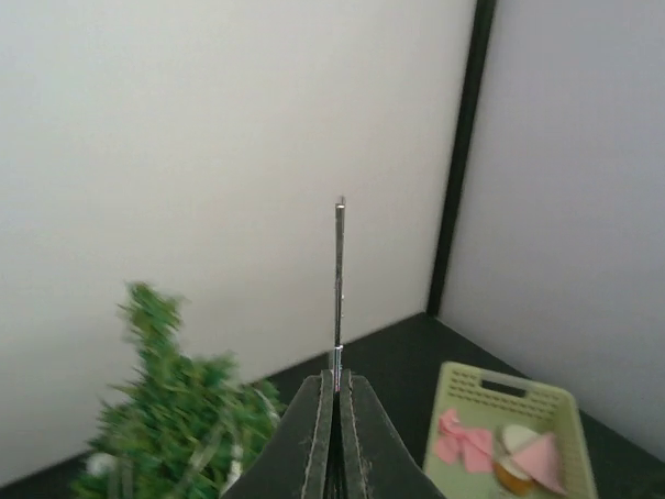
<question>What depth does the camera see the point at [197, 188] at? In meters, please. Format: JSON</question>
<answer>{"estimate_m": 0.62}</answer>
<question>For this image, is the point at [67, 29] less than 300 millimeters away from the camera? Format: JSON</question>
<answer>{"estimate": false}</answer>
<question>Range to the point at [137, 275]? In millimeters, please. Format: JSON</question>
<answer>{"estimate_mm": 613}</answer>
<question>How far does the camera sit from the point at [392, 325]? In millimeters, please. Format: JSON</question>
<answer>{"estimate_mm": 1001}</answer>
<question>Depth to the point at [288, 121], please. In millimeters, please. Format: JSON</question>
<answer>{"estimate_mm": 663}</answer>
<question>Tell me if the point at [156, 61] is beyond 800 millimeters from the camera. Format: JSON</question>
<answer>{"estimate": false}</answer>
